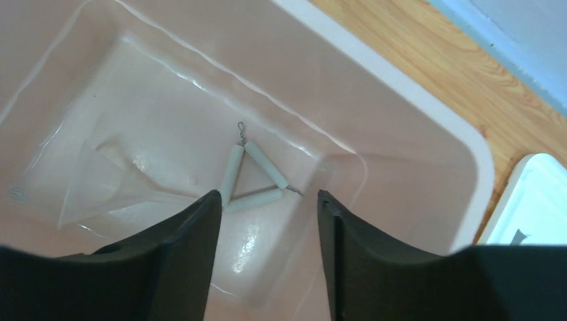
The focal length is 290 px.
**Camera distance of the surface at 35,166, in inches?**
I'd estimate 8.8 inches.

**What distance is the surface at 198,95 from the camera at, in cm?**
Close to 25.6 centimetres.

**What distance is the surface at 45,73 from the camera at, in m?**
Looks like 0.197 metres.

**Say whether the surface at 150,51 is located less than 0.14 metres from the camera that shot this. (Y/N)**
N

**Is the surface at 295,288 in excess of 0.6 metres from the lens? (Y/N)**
N

